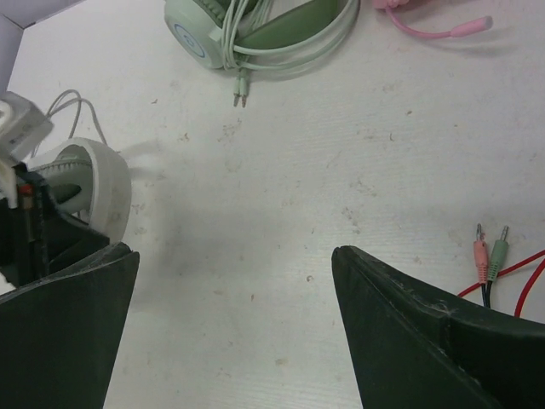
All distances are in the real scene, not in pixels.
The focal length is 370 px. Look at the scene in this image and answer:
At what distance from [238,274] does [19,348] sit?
0.33m

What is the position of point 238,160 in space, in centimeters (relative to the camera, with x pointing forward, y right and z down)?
(43.4, -4.1, -5.2)

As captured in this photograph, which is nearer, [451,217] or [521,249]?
[521,249]

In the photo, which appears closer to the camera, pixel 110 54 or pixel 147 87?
pixel 147 87

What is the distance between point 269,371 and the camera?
0.35 m

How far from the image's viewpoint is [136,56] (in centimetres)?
57.5

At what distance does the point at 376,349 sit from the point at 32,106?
257 mm

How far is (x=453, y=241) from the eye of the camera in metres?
0.32

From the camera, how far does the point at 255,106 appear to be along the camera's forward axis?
0.45 meters

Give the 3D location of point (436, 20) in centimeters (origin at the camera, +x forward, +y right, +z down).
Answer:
(38.1, 16.3, -18.4)

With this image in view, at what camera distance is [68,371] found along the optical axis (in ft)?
0.29

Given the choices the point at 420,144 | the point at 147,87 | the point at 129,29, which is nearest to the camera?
the point at 420,144

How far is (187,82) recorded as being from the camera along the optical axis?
50.8 centimetres

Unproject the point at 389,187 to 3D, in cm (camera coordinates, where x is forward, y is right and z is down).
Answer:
(35.3, 10.8, -1.5)

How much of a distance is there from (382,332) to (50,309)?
83 millimetres

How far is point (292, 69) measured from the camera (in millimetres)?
439

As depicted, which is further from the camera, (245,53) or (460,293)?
(245,53)

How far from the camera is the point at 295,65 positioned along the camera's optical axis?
1.428ft

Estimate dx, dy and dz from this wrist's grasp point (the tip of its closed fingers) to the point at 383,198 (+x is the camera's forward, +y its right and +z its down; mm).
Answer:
(204, 118, -23)

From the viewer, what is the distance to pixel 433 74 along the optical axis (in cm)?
36.7

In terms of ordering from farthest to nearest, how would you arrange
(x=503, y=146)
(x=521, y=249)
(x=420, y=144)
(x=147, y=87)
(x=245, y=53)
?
(x=147, y=87)
(x=245, y=53)
(x=420, y=144)
(x=503, y=146)
(x=521, y=249)

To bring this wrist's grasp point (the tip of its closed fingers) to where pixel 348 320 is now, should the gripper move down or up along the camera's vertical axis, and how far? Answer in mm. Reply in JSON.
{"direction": "down", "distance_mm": 23}

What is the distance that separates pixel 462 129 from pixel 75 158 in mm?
396

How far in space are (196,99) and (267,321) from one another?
304 millimetres

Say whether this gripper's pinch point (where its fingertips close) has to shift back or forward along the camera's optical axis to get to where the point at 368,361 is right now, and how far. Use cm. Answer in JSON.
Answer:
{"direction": "back", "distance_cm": 3.7}

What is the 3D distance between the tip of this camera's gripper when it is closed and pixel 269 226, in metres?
0.24

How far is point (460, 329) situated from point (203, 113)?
45.3 centimetres
